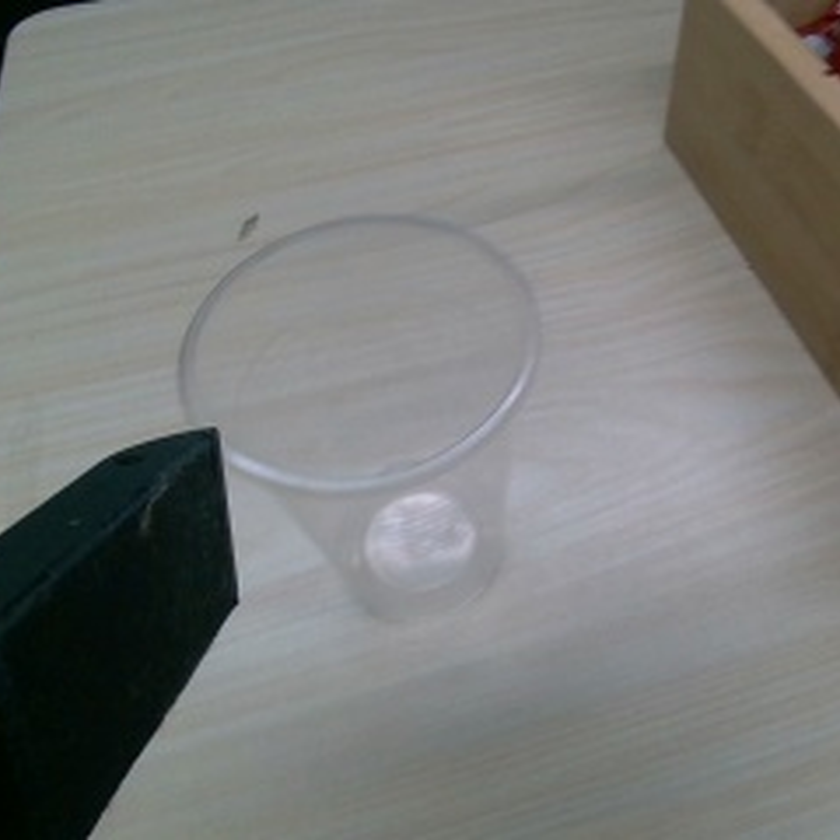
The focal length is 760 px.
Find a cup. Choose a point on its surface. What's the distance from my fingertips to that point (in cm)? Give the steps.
Where the fingertips would meet: pixel (589, 471), depth: about 11.4 cm
Cup: pixel (365, 404), depth: about 19.2 cm
Forward = object depth - fingertip depth = 19.2 - 11.4 = 7.8 cm
Right of the fingertips: about -5.0 cm
Down from the fingertips: about -1.2 cm
Total distance = sqrt(forward^2 + right^2 + down^2) = sqrt(7.8^2 + (-5.0)^2 + (-1.2)^2) = 9.3 cm
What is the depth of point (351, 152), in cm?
33.7
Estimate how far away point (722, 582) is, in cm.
21.7
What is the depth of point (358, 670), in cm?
20.5
